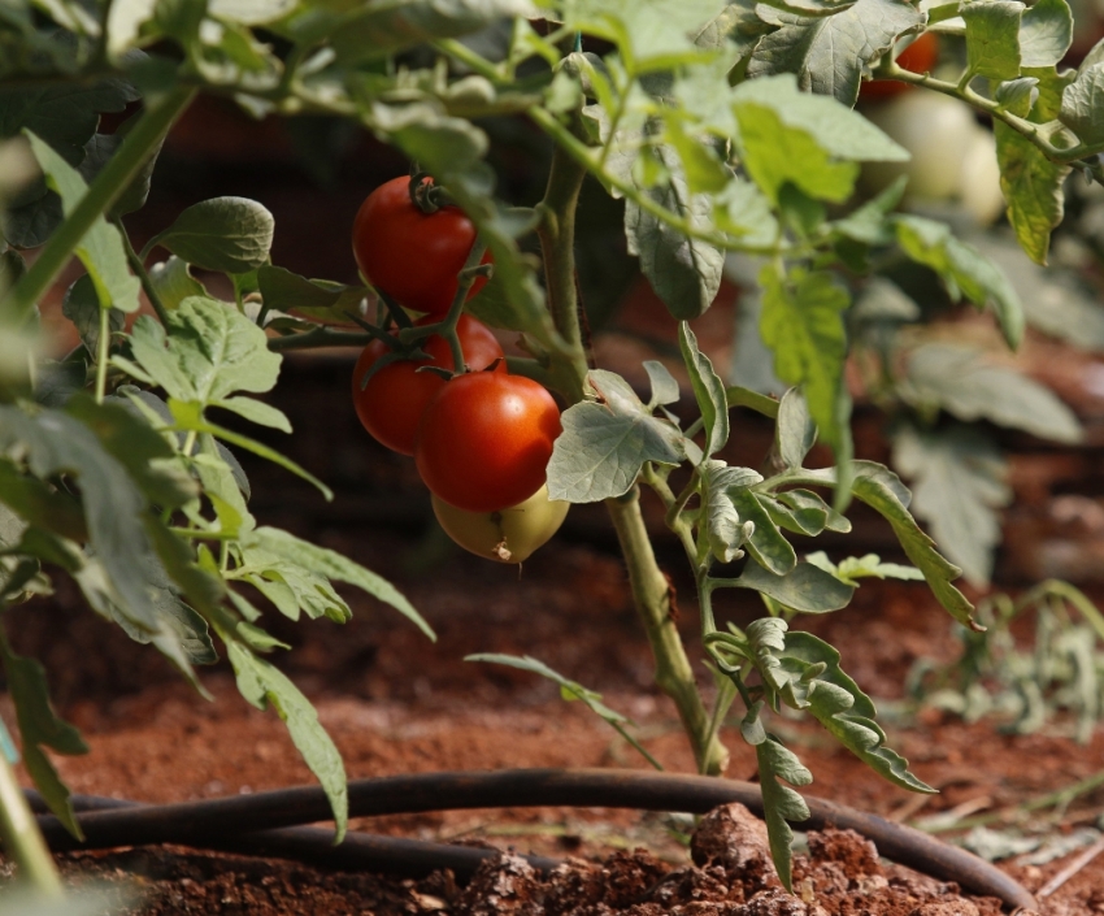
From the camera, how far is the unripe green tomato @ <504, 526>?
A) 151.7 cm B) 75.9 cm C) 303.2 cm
B
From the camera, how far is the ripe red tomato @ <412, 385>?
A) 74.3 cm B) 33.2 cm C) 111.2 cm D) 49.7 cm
A
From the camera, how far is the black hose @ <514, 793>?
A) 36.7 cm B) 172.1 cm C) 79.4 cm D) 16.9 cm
C
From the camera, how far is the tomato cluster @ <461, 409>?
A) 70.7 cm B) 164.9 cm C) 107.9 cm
A
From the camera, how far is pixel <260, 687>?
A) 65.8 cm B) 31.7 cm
A
